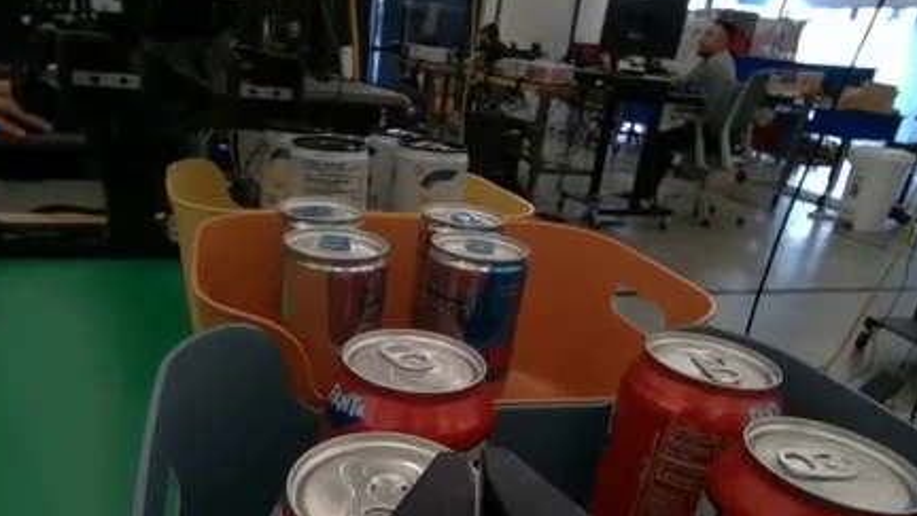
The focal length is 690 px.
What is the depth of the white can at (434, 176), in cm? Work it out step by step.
Real size ≈ 5.4 cm
Opposite edges: (395, 176), (465, 176)
Size in the image = 465 − 395 = 70 px
Distance = focal length × real size / size in the image = 690 × 5.4 / 70 = 53.2 cm
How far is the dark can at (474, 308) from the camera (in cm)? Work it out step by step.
Real size ≈ 5.3 cm
Opposite edges: (421, 298), (519, 317)
Size in the image = √((519 − 421)² + (317 − 298)²) = 100 px
Distance = focal length × real size / size in the image = 690 × 5.3 / 100 = 36.6 cm
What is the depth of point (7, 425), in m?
0.394
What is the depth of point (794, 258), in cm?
426.6
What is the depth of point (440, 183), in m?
0.520
